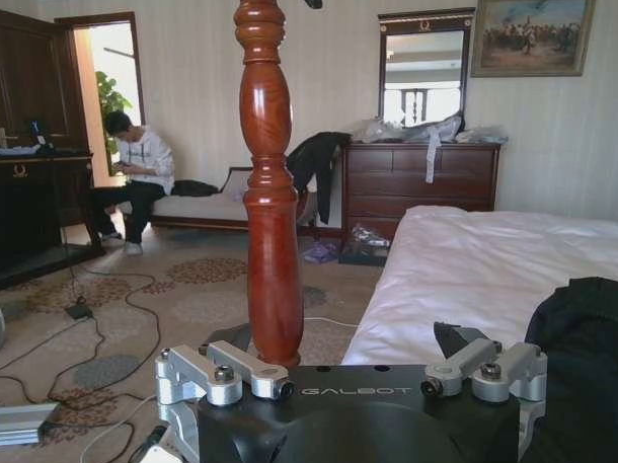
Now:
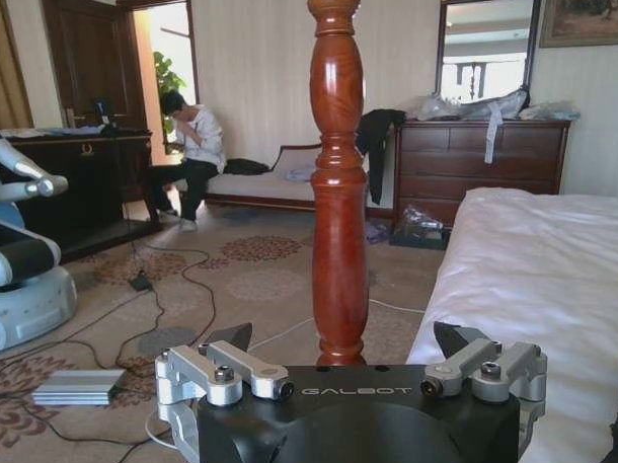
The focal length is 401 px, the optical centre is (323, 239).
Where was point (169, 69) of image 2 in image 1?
[113, 89]
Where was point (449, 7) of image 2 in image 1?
[388, 38]
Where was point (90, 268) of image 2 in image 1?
[22, 297]
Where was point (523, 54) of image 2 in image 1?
[458, 82]
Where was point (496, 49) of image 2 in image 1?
[433, 77]
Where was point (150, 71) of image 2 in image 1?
[92, 91]
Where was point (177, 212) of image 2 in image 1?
[121, 235]
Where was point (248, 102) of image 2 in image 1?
[196, 124]
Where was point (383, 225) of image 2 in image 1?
[332, 244]
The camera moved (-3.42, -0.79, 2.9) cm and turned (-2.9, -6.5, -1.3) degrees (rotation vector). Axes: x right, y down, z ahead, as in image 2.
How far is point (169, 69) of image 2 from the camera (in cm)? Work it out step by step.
Same point in image 1: (113, 89)
Lens distortion: small
Without the rotation = (113, 89) rotated by (2.9, 6.5, 1.3) degrees = (168, 70)
Disparity in x = 168 - 169 = -1 px, too small to triangulate
Depth by eye ≈ 457.7 cm
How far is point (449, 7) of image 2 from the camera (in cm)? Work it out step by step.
Same point in image 1: (388, 38)
Lens distortion: small
Without the rotation = (388, 38) rotated by (2.9, 6.5, 1.3) degrees = (443, 8)
Disparity in x = 443 - 449 = -6 px, too small to triangulate
Depth by eye ≈ 308.3 cm
